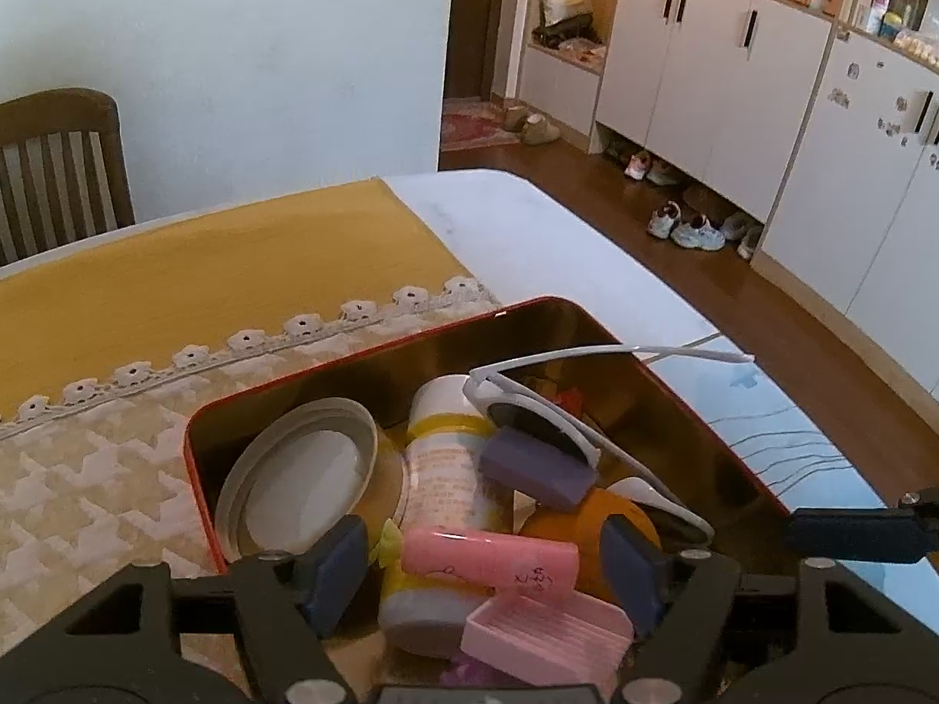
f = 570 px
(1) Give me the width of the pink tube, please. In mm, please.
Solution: Probably around 16 mm.
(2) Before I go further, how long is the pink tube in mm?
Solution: 54 mm end to end.
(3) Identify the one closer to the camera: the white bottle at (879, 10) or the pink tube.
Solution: The pink tube, by the look of it.
